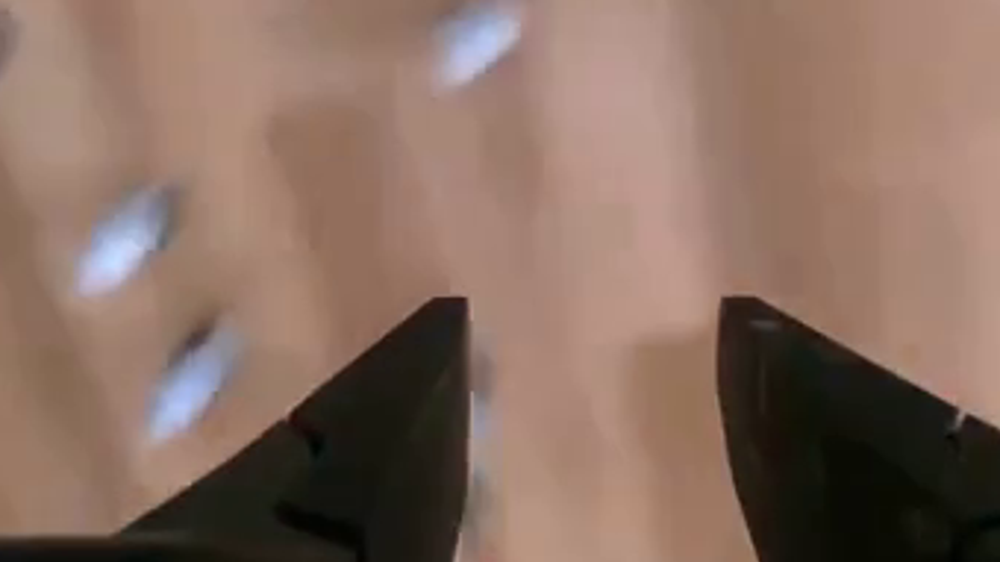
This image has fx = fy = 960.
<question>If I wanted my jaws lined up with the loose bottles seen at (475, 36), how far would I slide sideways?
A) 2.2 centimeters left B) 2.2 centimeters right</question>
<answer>A) 2.2 centimeters left</answer>
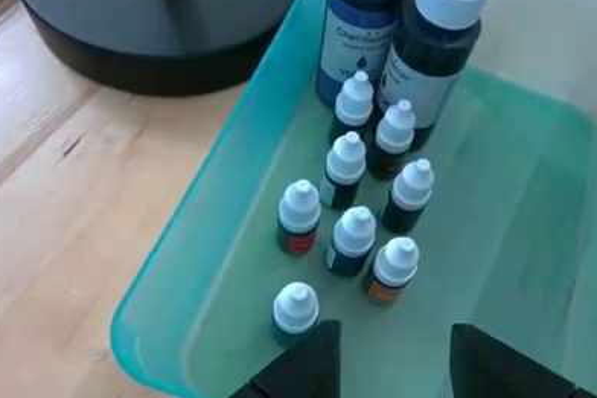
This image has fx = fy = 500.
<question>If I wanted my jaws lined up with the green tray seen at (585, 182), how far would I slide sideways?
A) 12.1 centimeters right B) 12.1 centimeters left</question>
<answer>A) 12.1 centimeters right</answer>
